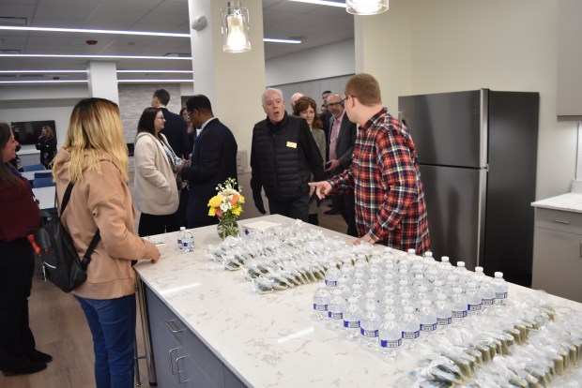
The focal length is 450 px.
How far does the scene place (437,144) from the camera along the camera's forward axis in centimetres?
368

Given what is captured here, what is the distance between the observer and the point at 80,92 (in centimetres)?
1609

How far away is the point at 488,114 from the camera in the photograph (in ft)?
11.0

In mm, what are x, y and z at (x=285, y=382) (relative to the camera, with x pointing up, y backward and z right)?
(-472, -1129, -13)

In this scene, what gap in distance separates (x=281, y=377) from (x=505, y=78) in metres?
3.54

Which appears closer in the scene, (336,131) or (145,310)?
(145,310)

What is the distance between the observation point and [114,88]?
34.1 ft

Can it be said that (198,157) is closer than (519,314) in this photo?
No

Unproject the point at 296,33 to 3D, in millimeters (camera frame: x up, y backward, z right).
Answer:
(2809, -7887, 90)

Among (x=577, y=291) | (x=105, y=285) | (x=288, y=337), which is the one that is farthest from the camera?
(x=577, y=291)

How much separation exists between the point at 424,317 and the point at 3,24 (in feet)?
23.1

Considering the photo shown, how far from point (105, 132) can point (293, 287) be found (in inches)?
40.1

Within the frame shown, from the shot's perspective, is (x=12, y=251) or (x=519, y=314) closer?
(x=519, y=314)

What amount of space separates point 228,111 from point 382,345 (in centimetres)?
315

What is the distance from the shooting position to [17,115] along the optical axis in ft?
51.5

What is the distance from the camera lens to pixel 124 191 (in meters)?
1.94

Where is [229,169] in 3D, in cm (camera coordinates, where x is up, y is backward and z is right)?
(19, -339, -46)

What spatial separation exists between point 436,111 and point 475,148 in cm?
46

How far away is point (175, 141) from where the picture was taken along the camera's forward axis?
4.61 metres

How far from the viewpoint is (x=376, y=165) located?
226cm

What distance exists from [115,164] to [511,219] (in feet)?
9.87

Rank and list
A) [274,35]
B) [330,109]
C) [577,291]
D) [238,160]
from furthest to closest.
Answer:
1. [274,35]
2. [330,109]
3. [238,160]
4. [577,291]

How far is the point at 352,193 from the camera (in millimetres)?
3971
